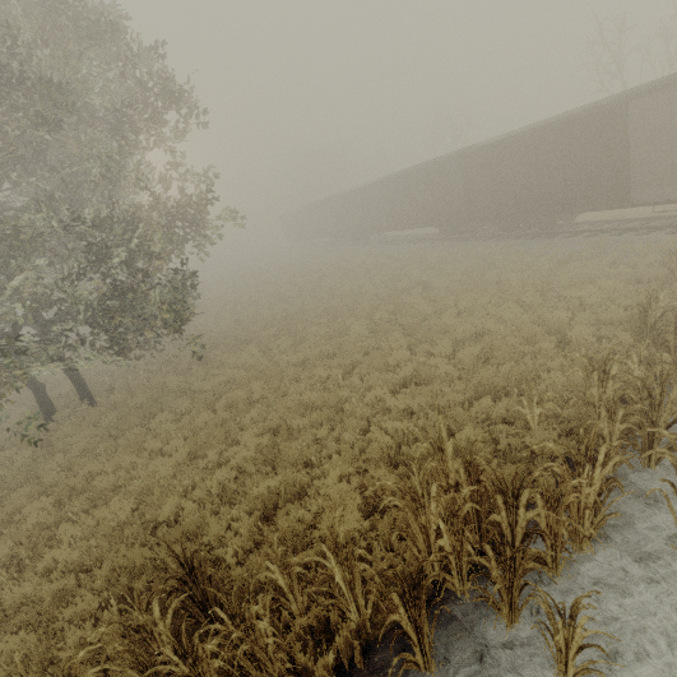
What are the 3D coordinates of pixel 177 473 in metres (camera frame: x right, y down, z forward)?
(-3.60, 3.03, 9.00)

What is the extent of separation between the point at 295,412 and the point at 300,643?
226 inches

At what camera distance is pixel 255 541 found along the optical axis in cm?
659

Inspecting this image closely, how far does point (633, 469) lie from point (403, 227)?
25.4 metres

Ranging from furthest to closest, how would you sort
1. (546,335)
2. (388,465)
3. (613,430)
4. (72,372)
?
(72,372)
(546,335)
(388,465)
(613,430)

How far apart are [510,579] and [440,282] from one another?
46.5 ft

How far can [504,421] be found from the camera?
811 centimetres

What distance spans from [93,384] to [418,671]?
1823 centimetres

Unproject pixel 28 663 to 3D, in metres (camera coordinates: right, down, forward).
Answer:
(-4.13, 4.33, 5.27)

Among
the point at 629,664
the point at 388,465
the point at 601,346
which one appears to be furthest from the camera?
the point at 601,346

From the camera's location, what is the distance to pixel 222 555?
6199mm

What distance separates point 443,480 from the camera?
5.43 meters

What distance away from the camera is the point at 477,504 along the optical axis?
516cm

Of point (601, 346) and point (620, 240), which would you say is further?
point (620, 240)

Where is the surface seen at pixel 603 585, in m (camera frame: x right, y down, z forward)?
(3.14, 2.94, 4.82)

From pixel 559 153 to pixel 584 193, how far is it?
6.45 ft

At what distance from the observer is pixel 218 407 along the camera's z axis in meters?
11.5

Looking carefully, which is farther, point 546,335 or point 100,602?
point 546,335

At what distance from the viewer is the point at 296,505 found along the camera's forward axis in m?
6.74

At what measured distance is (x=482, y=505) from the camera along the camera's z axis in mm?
5083

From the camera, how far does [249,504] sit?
7.17m

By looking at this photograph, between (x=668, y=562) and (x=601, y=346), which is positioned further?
(x=601, y=346)
